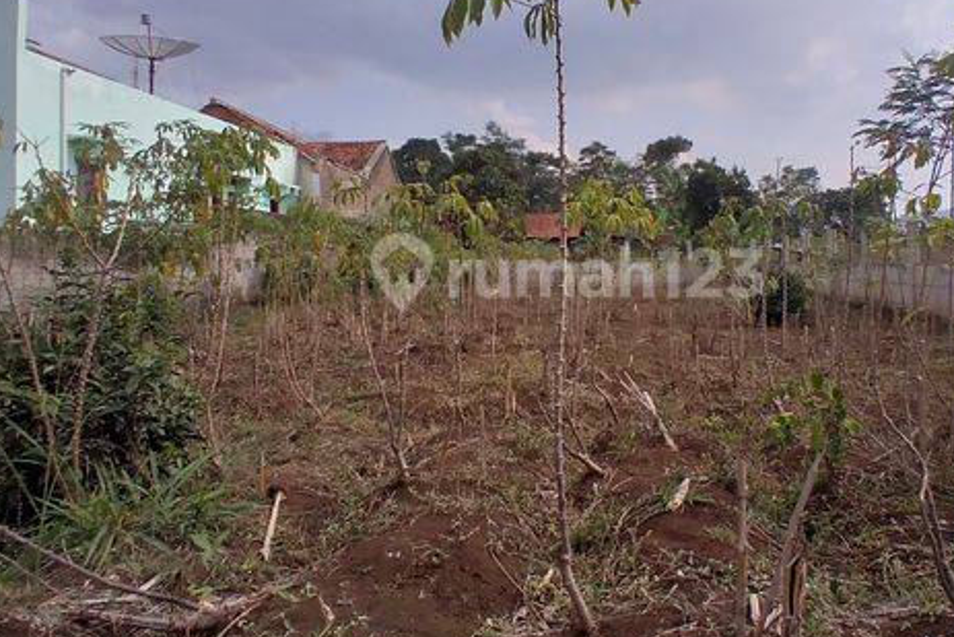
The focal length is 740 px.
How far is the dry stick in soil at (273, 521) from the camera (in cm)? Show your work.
Edge pixels: (279, 488), (264, 561)
True span: about 24.8 cm
Span in pixels = sqrt((279 - 264)^2 + (561 - 488)^2) = 75 px
Depth = focal length * true span / span in pixels = 740 * 24.8 / 75 = 244.7 cm
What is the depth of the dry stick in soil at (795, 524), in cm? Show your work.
Edge pixels: (816, 450), (787, 618)
True span: about 38.2 cm
Span in pixels = sqrt((816 - 787)^2 + (618 - 450)^2) = 170 px
Depth = focal length * true span / span in pixels = 740 * 38.2 / 170 = 166.3 cm
